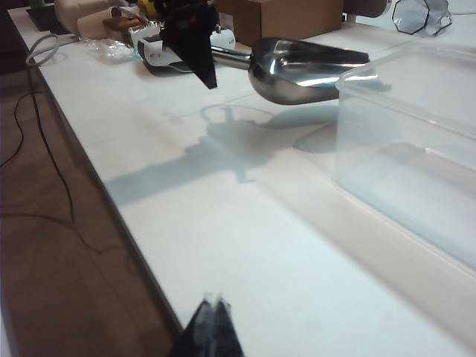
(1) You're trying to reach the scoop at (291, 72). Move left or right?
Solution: Right, as far as I can tell.
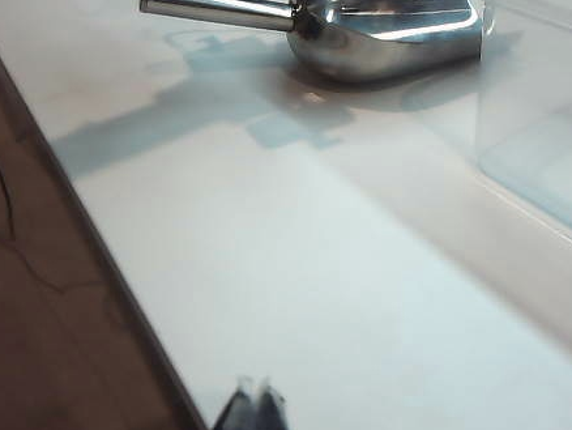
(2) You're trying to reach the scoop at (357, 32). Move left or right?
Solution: Right, as far as I can tell.
